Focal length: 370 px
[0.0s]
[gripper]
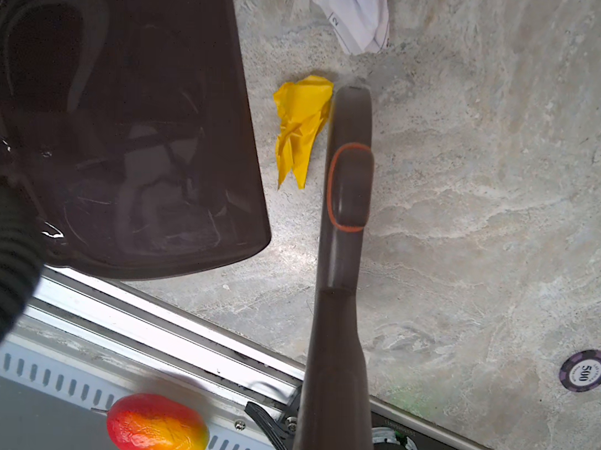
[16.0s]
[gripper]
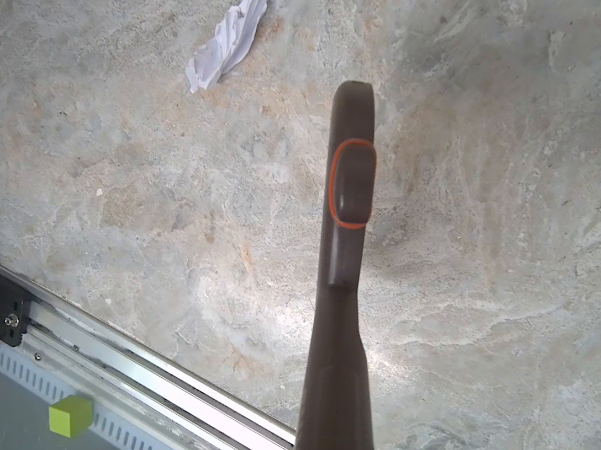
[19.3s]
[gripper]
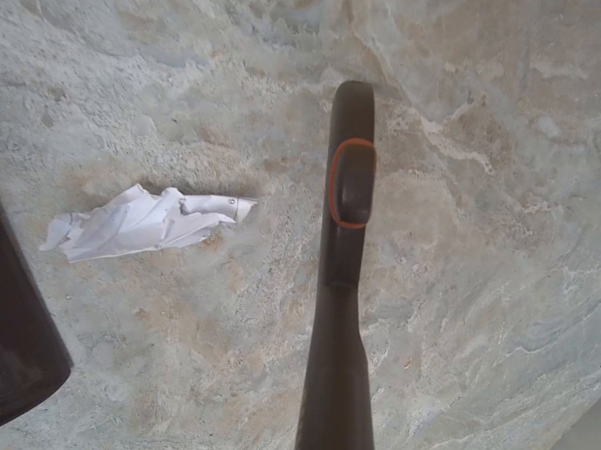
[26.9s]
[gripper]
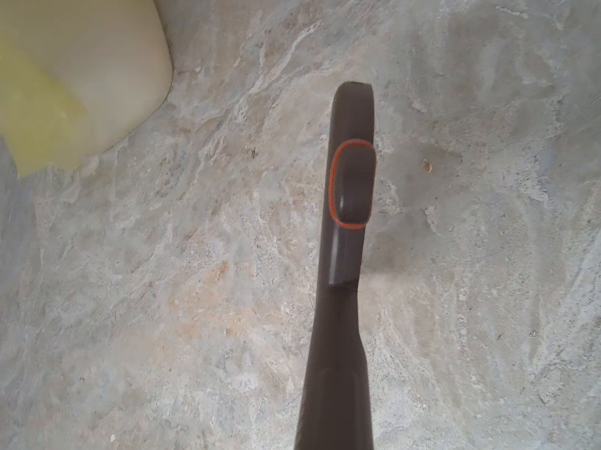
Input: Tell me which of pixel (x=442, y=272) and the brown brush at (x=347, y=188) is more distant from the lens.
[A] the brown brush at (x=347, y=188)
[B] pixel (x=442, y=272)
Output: B
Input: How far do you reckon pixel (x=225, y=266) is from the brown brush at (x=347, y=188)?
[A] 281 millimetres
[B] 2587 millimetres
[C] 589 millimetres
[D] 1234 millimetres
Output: A
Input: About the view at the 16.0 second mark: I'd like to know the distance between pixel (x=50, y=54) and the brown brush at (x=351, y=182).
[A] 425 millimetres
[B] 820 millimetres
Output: A
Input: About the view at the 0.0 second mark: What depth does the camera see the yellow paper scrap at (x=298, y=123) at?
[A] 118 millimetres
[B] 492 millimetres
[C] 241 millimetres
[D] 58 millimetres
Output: C
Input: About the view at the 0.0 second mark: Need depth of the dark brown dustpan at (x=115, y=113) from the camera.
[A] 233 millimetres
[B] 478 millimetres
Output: A
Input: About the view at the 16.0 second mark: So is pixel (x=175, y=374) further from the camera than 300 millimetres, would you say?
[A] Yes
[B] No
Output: A
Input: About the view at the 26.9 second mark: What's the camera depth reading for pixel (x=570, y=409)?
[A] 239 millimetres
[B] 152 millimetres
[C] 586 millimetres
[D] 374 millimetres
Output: A
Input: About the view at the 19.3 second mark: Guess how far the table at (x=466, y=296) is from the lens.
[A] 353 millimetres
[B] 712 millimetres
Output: A
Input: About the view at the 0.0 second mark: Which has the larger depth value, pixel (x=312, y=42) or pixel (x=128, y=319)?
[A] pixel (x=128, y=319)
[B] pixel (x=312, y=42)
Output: A
